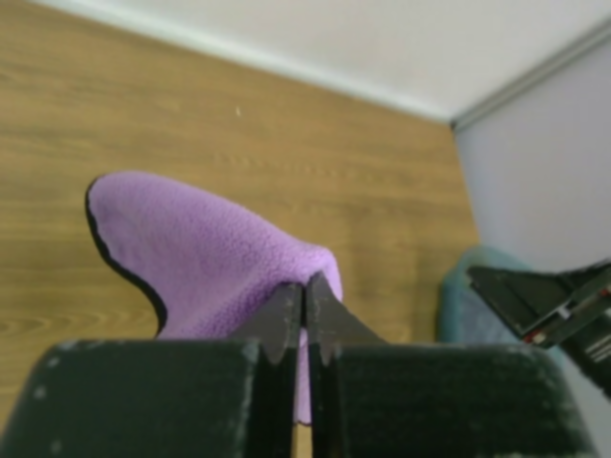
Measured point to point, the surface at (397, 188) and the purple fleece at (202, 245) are 24 inches apart.
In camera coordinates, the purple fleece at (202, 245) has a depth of 6 inches.
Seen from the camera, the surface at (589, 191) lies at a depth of 27 inches.
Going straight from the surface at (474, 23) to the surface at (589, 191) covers 15 inches.
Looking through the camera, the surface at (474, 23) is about 25 inches away.
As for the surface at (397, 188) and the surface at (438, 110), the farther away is the surface at (438, 110).
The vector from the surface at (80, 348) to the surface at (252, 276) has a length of 4 inches.
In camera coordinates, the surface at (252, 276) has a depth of 5 inches.
